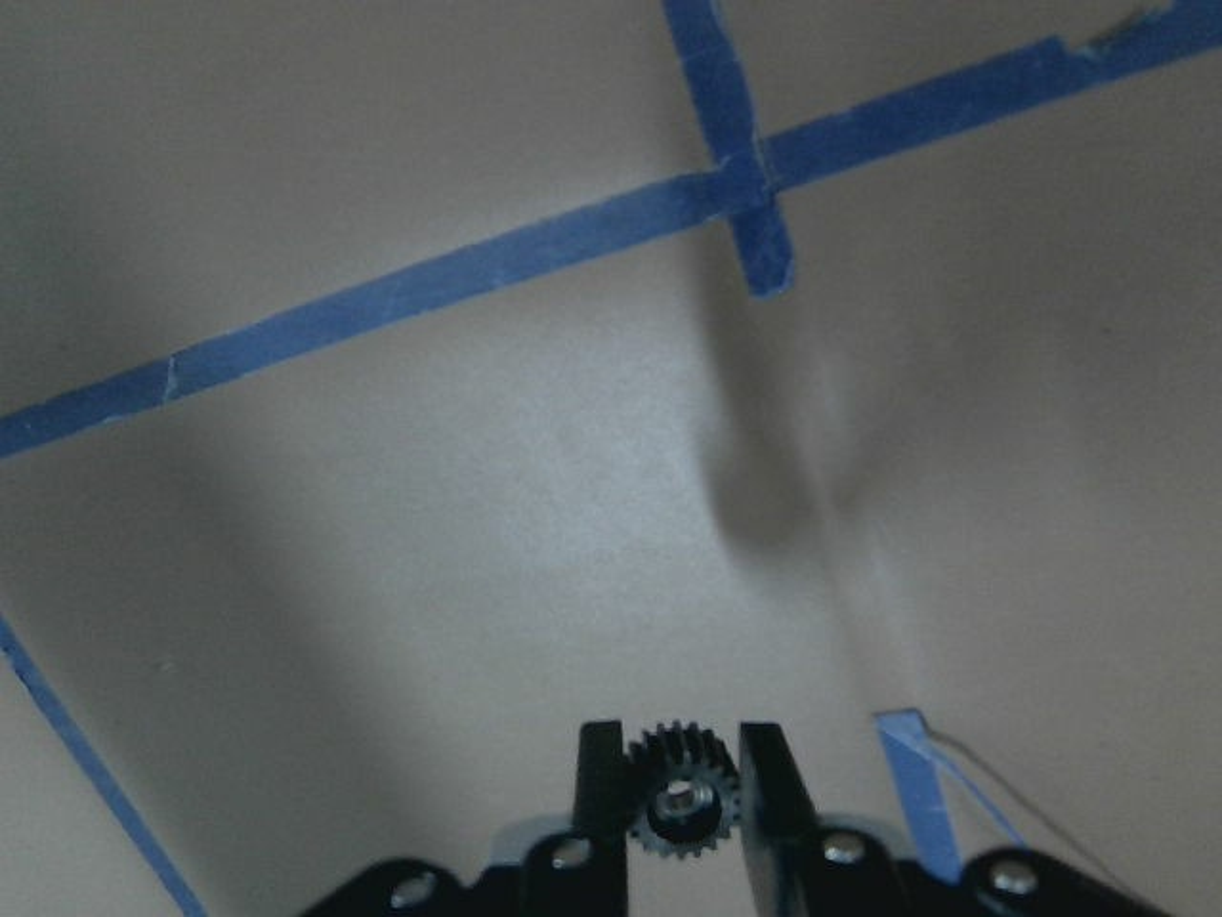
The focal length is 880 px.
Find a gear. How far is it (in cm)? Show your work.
Position in the image: (684, 774)
Endpoints: (682, 726), (685, 854)
Size in pixels = sqrt((685 - 682)**2 + (854 - 726)**2) = 128 px
True size ~ 2.1 cm
Distance from the camera = focal length * true size / size in pixels = 880 * 2.1 / 128 = 14.4 cm
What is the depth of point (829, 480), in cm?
18.1
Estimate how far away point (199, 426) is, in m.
0.208
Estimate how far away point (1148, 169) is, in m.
0.147
